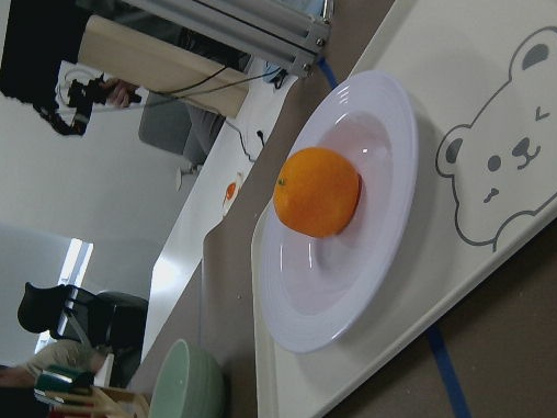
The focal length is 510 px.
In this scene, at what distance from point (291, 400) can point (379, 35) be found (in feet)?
1.05

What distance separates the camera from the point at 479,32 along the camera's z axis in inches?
12.92

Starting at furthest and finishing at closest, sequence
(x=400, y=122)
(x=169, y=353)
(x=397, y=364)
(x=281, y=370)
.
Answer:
(x=169, y=353) → (x=281, y=370) → (x=400, y=122) → (x=397, y=364)

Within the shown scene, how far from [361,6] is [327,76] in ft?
0.25

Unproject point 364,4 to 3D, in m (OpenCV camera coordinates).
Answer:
(0.086, -0.204, 0.511)

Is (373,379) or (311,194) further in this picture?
(311,194)

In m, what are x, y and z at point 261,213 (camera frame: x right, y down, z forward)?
(-0.020, 0.005, 0.615)

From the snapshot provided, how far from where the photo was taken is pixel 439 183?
321 mm

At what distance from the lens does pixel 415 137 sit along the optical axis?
0.32 m

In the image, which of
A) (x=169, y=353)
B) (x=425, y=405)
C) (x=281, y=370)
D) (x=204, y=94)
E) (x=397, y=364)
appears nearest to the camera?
(x=425, y=405)

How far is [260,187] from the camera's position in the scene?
2.126ft

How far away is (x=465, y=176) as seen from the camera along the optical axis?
30.1cm

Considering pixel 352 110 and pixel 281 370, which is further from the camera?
pixel 281 370

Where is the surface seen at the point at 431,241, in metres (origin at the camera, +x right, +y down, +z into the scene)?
(0.095, 0.020, 0.311)

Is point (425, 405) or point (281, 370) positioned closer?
point (425, 405)

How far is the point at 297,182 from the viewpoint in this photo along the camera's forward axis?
39.2cm

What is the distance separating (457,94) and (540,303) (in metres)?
0.16

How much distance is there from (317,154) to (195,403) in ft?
0.93

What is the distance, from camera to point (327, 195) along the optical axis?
0.39m

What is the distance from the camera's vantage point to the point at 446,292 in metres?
0.28

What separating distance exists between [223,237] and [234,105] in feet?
2.02

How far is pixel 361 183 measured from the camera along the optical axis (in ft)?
1.34

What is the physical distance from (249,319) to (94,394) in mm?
426
